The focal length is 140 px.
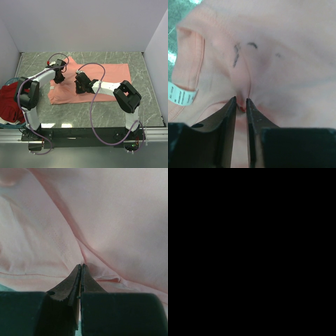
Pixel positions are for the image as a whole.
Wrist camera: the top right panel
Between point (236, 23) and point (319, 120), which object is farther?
point (319, 120)

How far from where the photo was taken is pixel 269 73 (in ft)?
0.57

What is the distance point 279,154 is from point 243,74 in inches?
5.58

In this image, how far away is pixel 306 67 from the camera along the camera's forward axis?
0.584ft

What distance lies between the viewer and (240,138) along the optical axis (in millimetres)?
204

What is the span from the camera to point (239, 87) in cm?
17.1

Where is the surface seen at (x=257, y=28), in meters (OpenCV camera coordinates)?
(0.006, -0.062, 0.154)

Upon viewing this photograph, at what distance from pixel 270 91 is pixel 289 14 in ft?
0.30

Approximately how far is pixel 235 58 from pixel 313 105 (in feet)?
0.43

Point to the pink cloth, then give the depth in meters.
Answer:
(293, 52), 0.170 meters

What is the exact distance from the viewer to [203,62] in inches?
6.22

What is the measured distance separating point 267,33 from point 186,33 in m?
0.09

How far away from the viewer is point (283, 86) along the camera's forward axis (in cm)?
18.3

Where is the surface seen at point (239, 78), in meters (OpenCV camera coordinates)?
(-0.016, -0.007, 0.167)

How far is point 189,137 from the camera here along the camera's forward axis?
37mm

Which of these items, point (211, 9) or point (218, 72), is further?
point (218, 72)

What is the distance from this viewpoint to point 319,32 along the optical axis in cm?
16.5

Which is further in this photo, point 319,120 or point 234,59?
point 319,120
